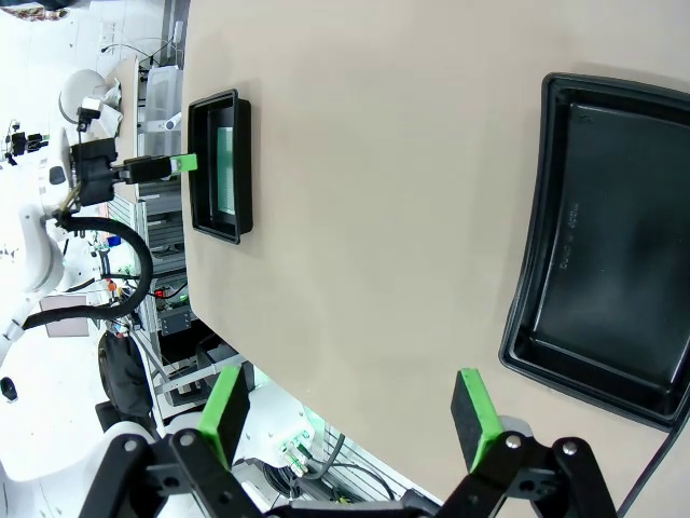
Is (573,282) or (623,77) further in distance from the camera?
(573,282)

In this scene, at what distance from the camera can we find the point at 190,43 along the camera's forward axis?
53.0 cm

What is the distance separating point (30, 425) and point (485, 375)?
3474 millimetres

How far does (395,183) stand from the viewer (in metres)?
0.317

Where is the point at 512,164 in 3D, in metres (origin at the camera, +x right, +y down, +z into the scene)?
(0.115, -0.072, 0.241)

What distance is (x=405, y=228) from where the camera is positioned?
1.046 ft

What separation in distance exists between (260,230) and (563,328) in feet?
1.191

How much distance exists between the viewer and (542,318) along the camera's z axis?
24.6 centimetres

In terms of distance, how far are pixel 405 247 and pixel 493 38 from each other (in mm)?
183

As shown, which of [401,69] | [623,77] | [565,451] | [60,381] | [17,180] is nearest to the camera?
[565,451]

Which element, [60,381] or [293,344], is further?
[60,381]

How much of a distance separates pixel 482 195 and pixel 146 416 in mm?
1959

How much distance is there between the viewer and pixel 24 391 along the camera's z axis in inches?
84.37

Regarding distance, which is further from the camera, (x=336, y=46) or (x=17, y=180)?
(x=17, y=180)

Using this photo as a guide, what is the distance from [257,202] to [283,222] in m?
0.057

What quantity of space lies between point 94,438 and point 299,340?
10.893ft

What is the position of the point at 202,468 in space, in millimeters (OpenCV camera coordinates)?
(-35, 49, 81)

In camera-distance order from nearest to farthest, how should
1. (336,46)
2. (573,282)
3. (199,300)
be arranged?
1. (573,282)
2. (336,46)
3. (199,300)

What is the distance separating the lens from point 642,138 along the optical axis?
17.4 centimetres

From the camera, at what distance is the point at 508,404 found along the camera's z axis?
278mm

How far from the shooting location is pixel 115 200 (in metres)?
1.622

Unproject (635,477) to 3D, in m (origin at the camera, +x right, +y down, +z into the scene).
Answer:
(0.222, 0.159, 0.201)

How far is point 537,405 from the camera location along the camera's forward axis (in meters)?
0.260
